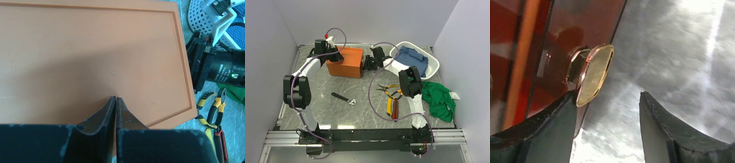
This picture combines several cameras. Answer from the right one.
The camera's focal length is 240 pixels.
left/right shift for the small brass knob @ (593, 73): Left: 0.7 cm
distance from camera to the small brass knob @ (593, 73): 13.6 cm
